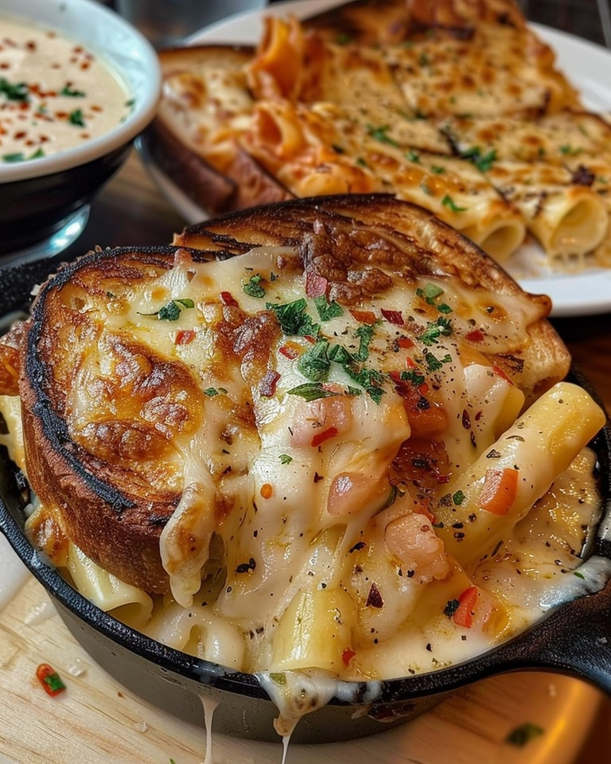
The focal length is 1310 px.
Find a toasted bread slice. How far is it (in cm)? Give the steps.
Position in the image: (222, 350)
Opposite edges: (27, 454), (480, 255)
Size in pixels = sqrt((480 - 27)^2 + (454 - 255)^2) = 495 px
Real size: about 11.6 cm
Distance = focal length * real size / size in pixels = 1310 * 11.6 / 495 = 30.7 cm
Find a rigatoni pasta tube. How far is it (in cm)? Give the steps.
Position in the image: (517, 471)
Opposite edges: (447, 549), (587, 393)
Size in pixels = sqrt((587 - 447)^2 + (549 - 393)^2) = 210 px
Real size: about 4.8 cm
Distance = focal length * real size / size in pixels = 1310 * 4.8 / 210 = 29.9 cm
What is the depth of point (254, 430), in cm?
29.1
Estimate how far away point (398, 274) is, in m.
0.33
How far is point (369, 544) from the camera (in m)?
0.29
